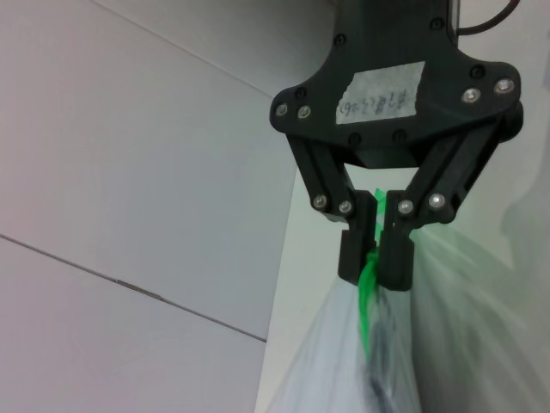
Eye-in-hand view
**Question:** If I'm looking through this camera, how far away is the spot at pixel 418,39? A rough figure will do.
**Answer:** 17 centimetres.

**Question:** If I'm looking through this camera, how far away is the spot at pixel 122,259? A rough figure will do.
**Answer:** 54 centimetres.

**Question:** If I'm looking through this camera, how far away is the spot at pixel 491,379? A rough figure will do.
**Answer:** 25 centimetres.

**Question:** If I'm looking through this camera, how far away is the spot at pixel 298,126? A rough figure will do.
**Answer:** 19 centimetres.

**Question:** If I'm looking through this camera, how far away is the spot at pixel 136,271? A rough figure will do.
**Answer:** 54 centimetres.

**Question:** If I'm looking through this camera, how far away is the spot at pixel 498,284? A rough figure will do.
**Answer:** 28 centimetres.

